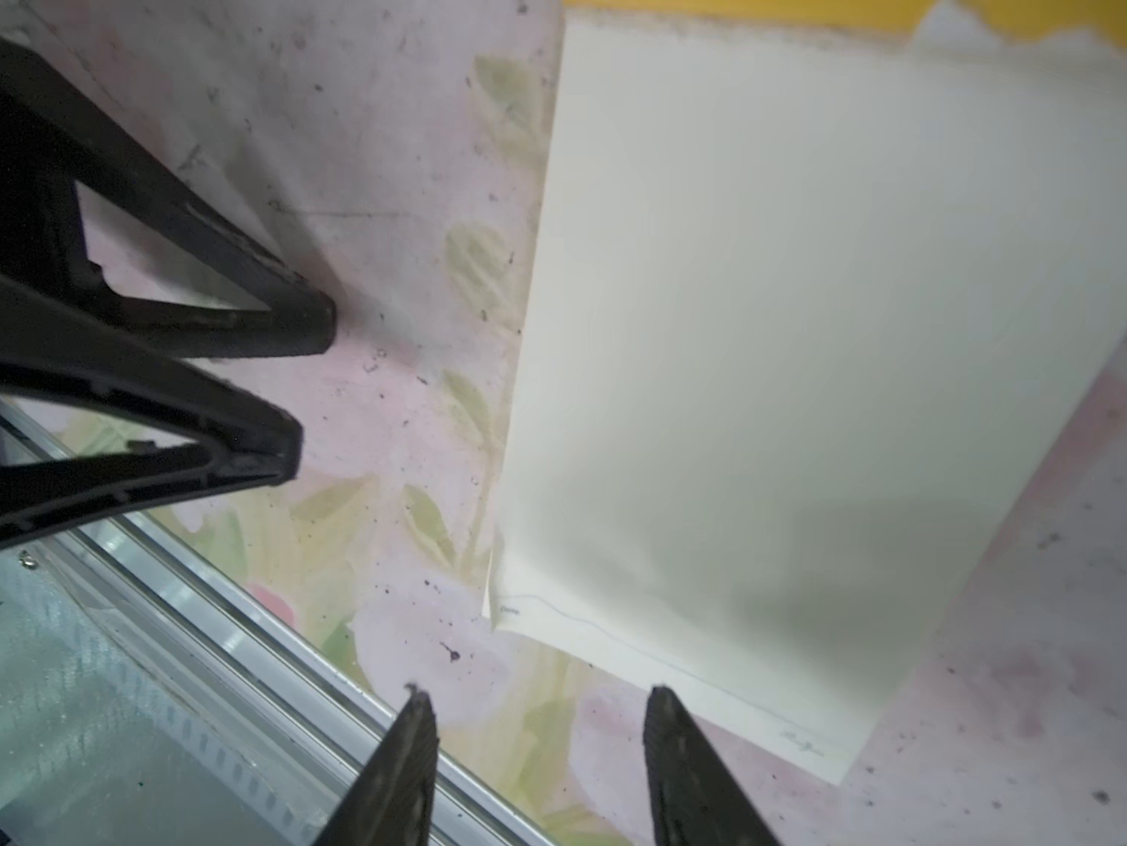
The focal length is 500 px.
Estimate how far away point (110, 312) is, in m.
0.133
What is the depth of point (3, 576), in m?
0.265
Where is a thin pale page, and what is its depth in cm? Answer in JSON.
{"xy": [859, 248], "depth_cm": 8.8}
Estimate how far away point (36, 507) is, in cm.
9.1
